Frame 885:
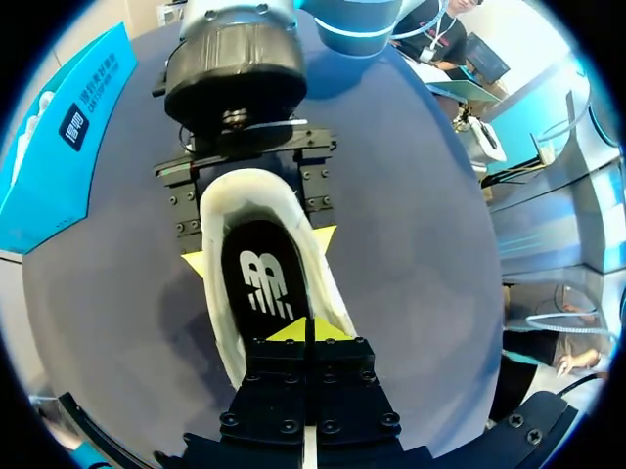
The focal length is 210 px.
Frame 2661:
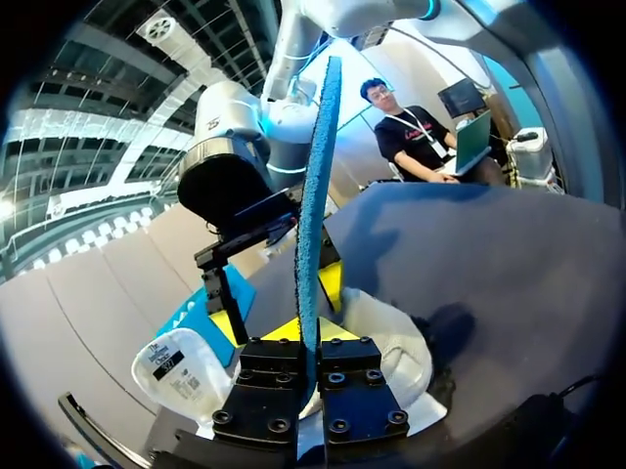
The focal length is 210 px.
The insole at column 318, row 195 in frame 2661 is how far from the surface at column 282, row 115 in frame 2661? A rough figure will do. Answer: roughly 0.27 m
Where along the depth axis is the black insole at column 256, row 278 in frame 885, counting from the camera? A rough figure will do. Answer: roughly 0.14 m
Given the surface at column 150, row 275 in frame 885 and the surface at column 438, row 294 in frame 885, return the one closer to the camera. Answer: the surface at column 150, row 275 in frame 885
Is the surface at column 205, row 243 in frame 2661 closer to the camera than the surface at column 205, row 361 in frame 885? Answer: nope
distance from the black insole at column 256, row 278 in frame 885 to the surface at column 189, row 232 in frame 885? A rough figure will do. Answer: roughly 0.06 m
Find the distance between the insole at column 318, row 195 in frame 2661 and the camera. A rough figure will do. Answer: roughly 0.07 m
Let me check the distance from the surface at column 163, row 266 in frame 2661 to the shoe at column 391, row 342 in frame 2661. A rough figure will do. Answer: roughly 2.67 m
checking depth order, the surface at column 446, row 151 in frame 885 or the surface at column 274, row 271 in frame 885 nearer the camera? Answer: the surface at column 274, row 271 in frame 885
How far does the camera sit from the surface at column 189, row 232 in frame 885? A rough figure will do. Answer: roughly 0.13 m
